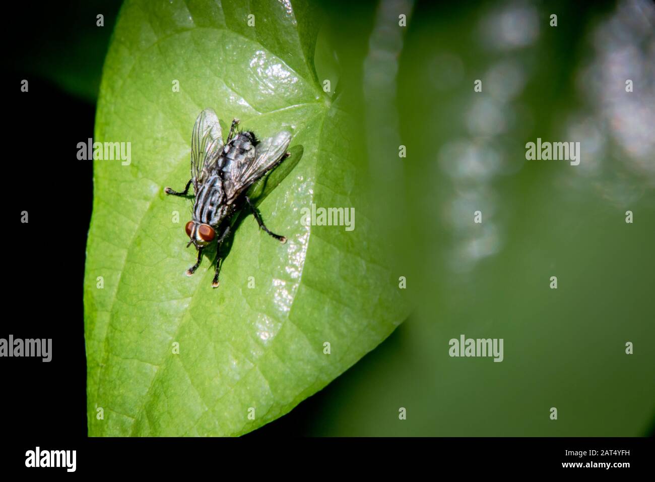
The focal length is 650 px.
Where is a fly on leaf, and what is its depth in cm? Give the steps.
Pixel: (225, 180)
Opposite edges: (190, 275), (237, 119)
Size in the image = sqrt((237 - 190)^2 + (275 - 119)^2) = 163 px
Physical size ≈ 1.4 cm
Distance from the camera = focal length * physical size / size in the image = 650 * 1.4 / 163 = 5.6 cm
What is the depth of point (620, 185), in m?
0.035
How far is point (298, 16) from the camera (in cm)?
4.8
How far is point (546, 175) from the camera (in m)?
0.034
